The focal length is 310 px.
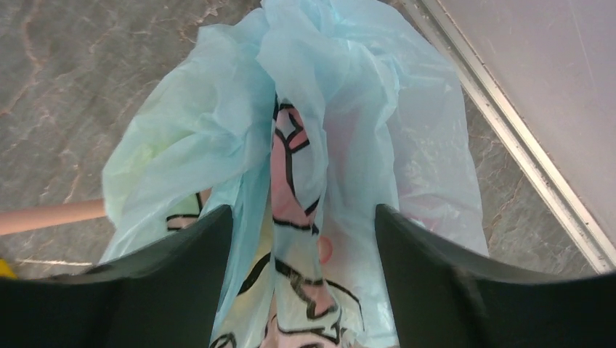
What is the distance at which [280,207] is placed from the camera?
126mm

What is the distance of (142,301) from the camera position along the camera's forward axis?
0.224 feet

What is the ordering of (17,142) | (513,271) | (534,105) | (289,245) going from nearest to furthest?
(513,271), (289,245), (534,105), (17,142)

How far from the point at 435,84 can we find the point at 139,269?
0.511 ft

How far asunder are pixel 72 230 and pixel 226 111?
232 millimetres

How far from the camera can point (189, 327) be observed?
9.4 cm

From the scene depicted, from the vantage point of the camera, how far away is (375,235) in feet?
0.52

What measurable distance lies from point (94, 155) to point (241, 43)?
202 millimetres

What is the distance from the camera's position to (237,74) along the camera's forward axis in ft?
0.47

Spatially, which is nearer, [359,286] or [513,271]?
[513,271]

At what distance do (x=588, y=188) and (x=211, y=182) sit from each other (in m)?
0.28

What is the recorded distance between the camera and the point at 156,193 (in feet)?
0.47

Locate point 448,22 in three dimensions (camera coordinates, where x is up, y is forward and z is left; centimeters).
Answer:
(12.3, 25.0, -11.4)

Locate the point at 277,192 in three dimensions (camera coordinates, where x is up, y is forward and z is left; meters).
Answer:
(-0.007, 0.125, 0.012)

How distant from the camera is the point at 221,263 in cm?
12.9

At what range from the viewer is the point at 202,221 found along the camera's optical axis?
118 millimetres

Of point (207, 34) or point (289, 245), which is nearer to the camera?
point (289, 245)
